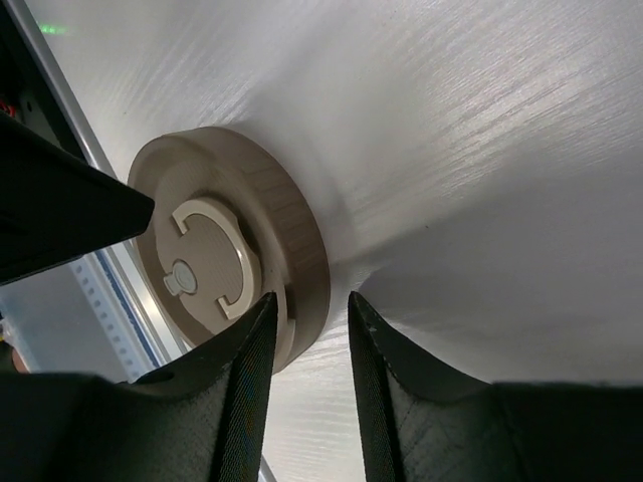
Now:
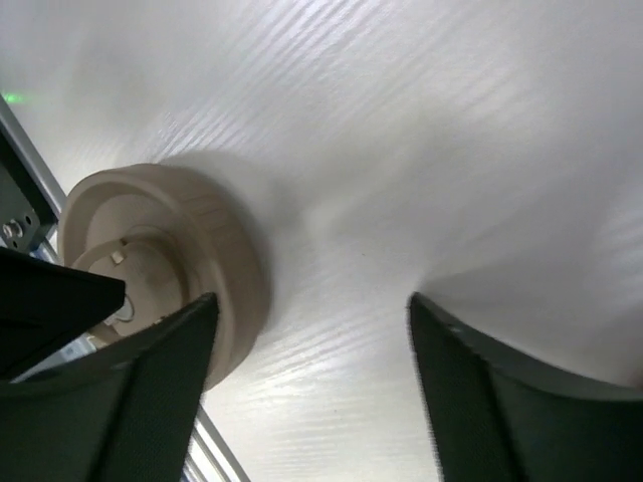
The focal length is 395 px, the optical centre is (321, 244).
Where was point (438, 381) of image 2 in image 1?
on the gripper
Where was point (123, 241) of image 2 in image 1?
moved
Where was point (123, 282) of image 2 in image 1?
moved
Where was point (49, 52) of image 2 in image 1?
out of view
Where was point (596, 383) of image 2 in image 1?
on the gripper
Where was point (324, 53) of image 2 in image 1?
out of view
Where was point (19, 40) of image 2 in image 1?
out of view
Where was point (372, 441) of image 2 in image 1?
hidden
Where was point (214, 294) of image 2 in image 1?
on the gripper
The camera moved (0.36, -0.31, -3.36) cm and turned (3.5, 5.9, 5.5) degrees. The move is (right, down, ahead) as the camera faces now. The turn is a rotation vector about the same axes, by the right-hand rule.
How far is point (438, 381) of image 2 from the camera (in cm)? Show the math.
Match in image 1: it moves with the camera, so can't triangulate
Depth by eye ≈ 11.1 cm
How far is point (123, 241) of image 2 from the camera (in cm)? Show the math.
Match in image 1: it moved, so can't triangulate
Depth by eye ≈ 18.3 cm
